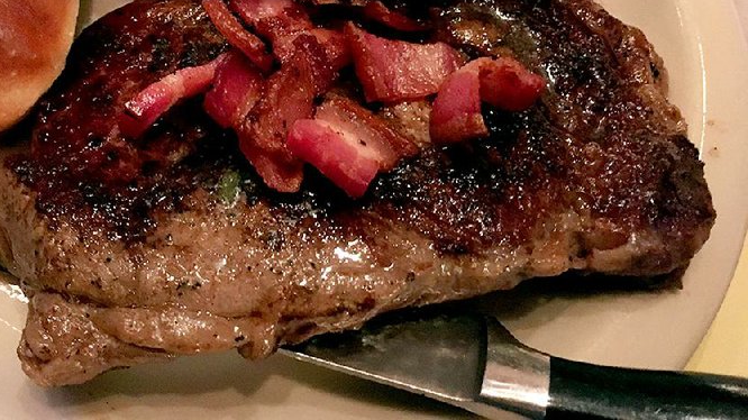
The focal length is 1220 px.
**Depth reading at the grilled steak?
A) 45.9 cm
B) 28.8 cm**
B

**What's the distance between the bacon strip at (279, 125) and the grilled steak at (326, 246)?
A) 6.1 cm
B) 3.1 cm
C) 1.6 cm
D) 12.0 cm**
B

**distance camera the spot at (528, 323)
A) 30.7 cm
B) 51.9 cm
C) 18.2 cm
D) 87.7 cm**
A

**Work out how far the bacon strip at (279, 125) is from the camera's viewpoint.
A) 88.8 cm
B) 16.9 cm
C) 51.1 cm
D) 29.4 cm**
D

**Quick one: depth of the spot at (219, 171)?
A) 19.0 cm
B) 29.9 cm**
B

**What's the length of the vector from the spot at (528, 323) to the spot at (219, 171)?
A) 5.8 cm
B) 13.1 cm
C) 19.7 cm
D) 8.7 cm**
D

